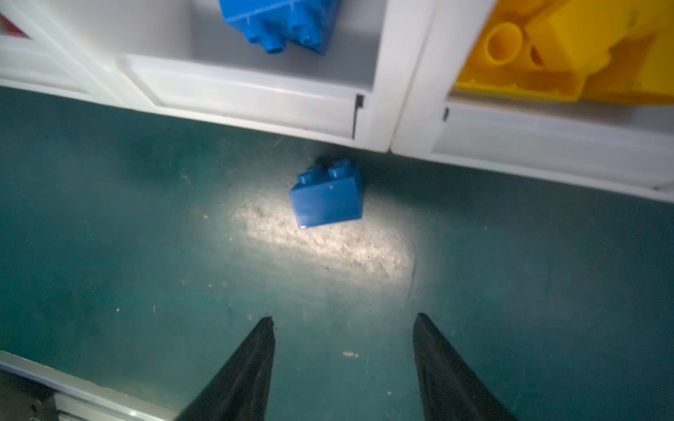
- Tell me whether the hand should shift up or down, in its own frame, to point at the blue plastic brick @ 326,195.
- up
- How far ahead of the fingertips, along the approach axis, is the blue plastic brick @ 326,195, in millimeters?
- 39 mm
